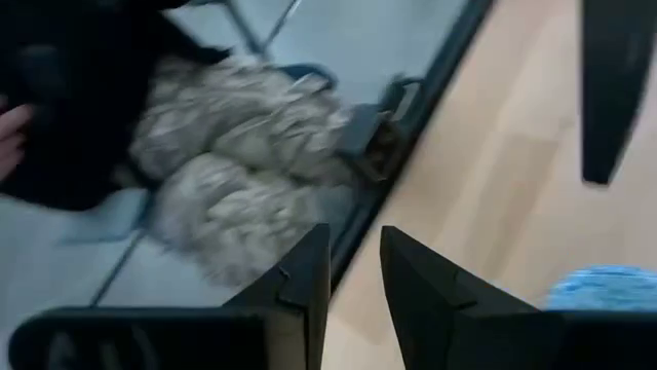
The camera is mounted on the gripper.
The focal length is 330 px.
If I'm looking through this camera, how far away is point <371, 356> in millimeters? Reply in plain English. It's about 229 millimetres away.
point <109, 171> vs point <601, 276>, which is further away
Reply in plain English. The farther one is point <109, 171>.
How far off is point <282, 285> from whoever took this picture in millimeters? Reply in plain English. 66 millimetres.
